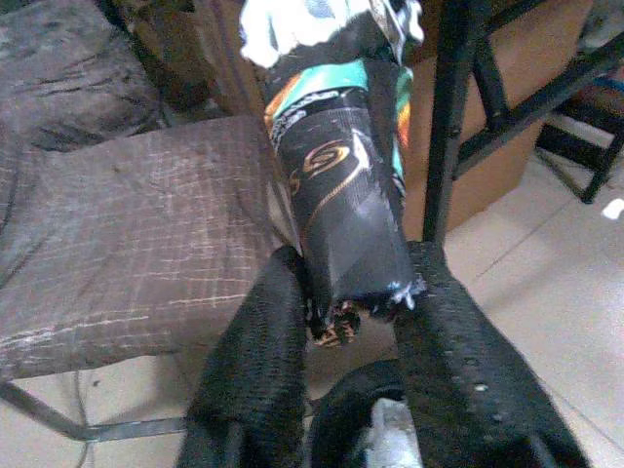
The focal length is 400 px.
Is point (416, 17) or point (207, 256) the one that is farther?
point (207, 256)

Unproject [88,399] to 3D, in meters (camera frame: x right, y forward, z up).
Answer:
(-0.466, 0.816, -0.338)

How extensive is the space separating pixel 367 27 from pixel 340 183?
0.055 metres

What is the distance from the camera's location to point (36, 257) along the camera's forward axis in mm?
537

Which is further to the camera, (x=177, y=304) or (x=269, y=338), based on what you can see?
(x=177, y=304)

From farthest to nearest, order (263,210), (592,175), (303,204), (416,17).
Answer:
(592,175), (263,210), (416,17), (303,204)

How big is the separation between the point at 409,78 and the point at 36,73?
1036 millimetres

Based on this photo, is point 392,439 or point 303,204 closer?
point 303,204

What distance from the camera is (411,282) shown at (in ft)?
0.225

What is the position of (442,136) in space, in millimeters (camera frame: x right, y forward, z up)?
(128, 400, 99)

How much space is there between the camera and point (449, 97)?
0.366 meters

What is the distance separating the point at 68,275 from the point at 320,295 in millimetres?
536

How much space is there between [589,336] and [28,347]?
2.982 ft

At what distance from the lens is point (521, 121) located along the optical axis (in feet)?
1.549

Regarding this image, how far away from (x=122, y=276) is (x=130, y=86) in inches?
18.38

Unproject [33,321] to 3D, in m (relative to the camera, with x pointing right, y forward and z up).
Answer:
(-0.333, 0.469, -0.102)

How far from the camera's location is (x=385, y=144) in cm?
9.6

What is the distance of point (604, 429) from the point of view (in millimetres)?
671

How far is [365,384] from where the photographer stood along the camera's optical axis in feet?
1.935

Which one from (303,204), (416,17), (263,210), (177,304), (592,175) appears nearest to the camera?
(303,204)

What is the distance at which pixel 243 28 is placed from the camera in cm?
11.8

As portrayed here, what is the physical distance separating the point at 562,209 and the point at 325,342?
1.030 meters

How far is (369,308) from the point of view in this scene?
7.2cm
